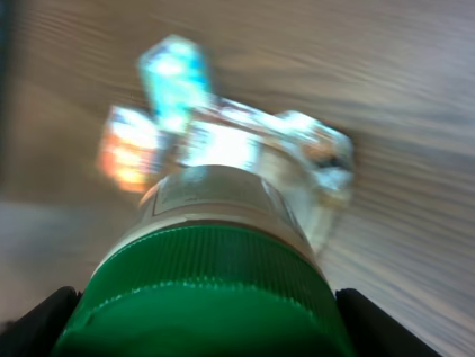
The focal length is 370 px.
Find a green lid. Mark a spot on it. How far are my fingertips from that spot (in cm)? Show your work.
Where the fingertips would meet: pixel (216, 308), depth ≈ 9.5 cm
Green lid: pixel (206, 304), depth ≈ 6.6 cm
Forward = object depth - fingertip depth = 6.6 - 9.5 = -2.9 cm
Right of the fingertips ≈ -0.2 cm
Down from the fingertips ≈ -1.1 cm
Distance = √(forward² + right² + down²) = √((-2.9)² + (-0.2)² + (-1.1)²) = 3.1 cm
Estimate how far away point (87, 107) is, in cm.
44.4
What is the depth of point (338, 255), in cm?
29.4
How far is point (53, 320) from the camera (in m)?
0.076
